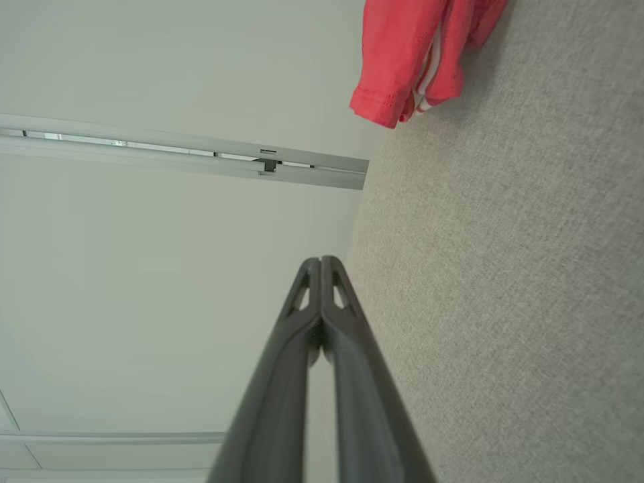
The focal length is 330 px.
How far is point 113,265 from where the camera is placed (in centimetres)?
78.9

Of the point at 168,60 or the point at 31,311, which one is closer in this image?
the point at 168,60

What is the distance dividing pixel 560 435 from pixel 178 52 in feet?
2.44

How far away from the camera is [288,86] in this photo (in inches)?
26.26

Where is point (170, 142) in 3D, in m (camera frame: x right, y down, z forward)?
(-0.320, -0.208, 0.681)

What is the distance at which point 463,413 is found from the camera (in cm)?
19.8

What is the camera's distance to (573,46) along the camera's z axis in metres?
0.15

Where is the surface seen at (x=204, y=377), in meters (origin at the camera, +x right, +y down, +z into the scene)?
(-0.367, 0.424, 1.016)

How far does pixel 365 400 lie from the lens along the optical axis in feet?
0.20

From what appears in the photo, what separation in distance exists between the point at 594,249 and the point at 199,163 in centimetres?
70.7

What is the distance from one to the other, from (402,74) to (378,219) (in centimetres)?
17.2

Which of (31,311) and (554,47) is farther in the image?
(31,311)

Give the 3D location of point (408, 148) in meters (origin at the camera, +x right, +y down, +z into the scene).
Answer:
(0.076, -0.082, 0.294)

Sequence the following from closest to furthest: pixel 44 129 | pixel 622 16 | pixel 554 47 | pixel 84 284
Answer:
pixel 622 16, pixel 554 47, pixel 44 129, pixel 84 284

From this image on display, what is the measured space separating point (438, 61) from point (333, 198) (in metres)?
0.60

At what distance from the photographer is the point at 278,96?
0.67 metres

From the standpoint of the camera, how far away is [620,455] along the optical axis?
12.0 centimetres

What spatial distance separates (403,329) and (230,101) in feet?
1.93

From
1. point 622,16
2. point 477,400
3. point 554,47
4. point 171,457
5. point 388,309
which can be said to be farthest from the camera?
point 171,457

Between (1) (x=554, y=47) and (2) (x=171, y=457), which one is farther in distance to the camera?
(2) (x=171, y=457)

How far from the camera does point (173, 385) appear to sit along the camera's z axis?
1013 millimetres

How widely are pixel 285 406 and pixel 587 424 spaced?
0.459 feet

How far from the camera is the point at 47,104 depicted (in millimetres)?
604
